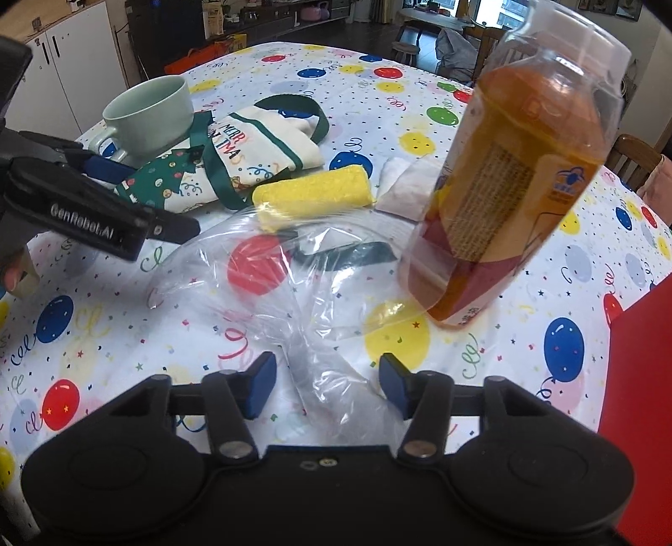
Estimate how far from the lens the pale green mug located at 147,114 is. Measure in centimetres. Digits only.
18.7
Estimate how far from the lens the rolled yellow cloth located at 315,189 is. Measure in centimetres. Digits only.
21.3
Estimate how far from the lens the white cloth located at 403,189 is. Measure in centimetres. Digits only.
21.5
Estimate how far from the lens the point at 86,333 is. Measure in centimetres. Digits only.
16.8
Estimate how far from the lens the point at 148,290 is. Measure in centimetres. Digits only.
18.8
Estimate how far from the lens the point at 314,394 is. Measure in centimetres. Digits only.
15.8
